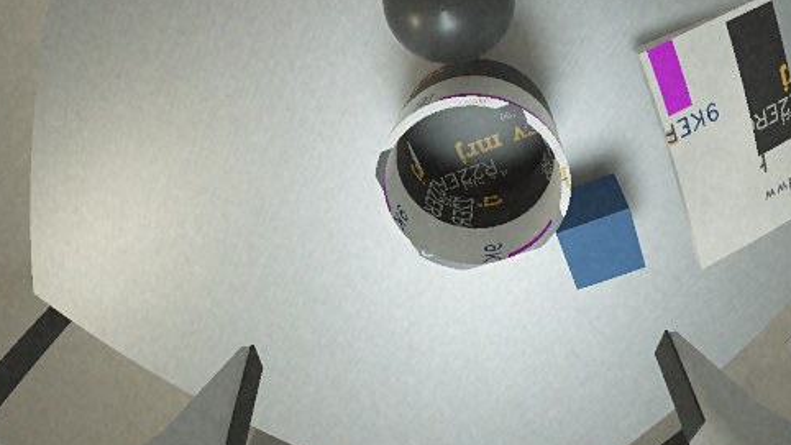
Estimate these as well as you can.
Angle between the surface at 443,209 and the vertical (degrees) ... 1
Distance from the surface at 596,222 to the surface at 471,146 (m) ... 0.075
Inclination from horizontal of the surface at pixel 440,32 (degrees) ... 21
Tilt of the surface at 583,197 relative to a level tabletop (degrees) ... 90
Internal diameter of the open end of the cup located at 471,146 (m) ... 0.074
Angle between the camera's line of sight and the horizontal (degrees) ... 57
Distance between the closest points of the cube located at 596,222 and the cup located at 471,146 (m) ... 0.014
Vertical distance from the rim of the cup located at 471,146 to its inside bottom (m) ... 0.061
